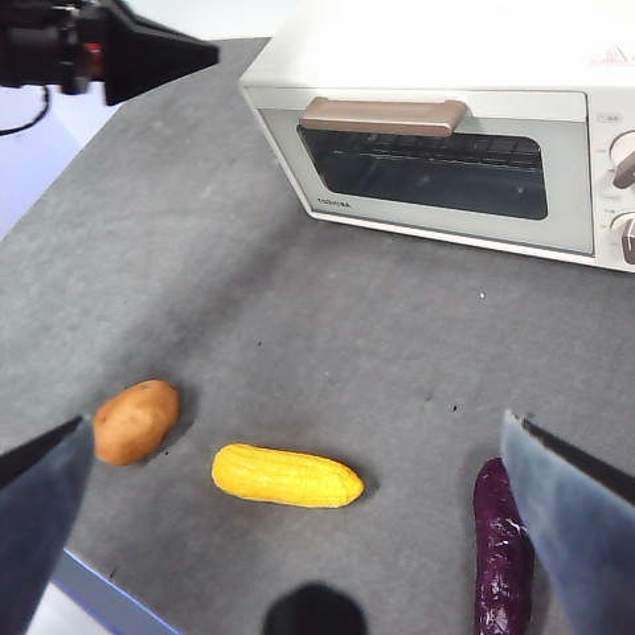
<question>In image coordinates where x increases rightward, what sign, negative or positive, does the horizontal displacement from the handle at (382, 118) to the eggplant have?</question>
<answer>positive</answer>
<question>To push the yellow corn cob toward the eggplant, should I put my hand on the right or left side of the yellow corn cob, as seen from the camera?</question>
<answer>left</answer>
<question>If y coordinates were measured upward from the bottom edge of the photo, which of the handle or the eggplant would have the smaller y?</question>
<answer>the eggplant</answer>
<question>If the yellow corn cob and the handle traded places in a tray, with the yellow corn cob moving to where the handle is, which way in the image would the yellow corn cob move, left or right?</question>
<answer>right</answer>
